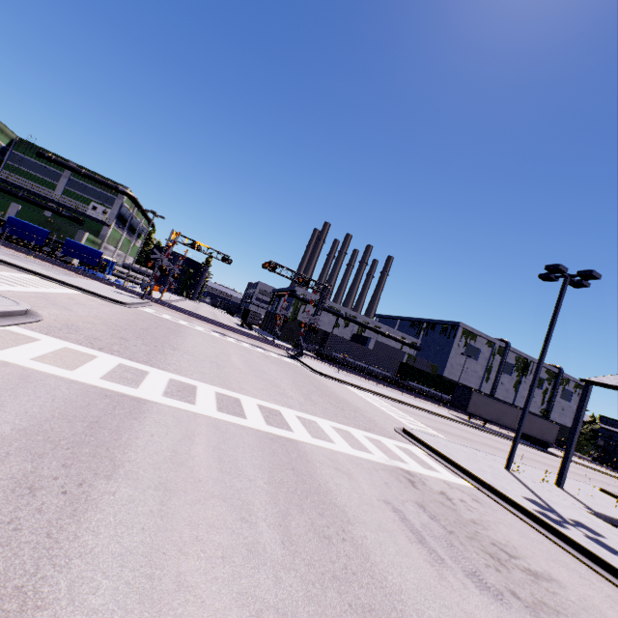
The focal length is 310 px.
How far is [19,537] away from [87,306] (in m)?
16.0

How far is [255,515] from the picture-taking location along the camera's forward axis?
14.5 feet

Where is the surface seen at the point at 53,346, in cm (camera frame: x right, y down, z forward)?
(-673, 98, 814)

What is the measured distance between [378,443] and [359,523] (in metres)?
6.15

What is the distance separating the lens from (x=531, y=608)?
474 centimetres

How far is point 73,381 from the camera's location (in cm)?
646

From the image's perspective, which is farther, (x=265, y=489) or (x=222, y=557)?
(x=265, y=489)

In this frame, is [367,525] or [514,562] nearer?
[367,525]

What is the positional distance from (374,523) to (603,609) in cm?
447

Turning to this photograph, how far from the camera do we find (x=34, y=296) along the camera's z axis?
1333 centimetres

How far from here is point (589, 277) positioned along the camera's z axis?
564 inches

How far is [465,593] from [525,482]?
11421 millimetres

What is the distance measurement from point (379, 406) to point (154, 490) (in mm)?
19291

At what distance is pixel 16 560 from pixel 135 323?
1542 cm

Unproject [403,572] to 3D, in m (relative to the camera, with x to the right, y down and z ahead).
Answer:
(1.35, 3.77, 4.42)

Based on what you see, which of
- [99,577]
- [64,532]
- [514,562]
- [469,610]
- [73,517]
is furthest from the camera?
[514,562]

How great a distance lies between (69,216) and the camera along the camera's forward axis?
47.8 m

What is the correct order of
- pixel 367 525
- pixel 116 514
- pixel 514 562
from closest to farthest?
1. pixel 116 514
2. pixel 367 525
3. pixel 514 562

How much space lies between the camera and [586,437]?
2653 inches

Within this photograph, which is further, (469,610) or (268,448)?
(268,448)

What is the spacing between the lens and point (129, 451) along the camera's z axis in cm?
478

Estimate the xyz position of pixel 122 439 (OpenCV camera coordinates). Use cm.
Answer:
(-303, 212, 501)

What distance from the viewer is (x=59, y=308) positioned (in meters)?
13.0
